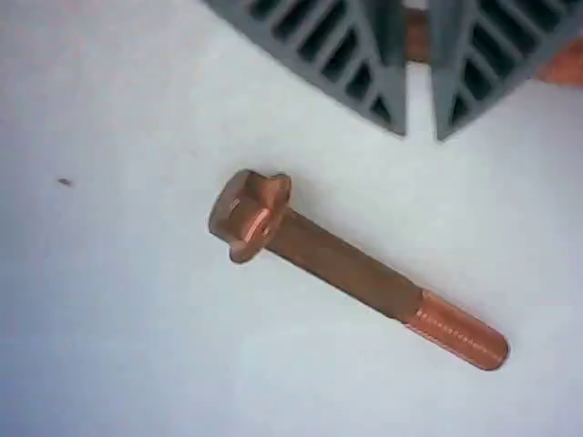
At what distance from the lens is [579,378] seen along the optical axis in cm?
15.6

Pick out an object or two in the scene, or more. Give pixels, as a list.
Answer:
- copper bolt [352, 269]
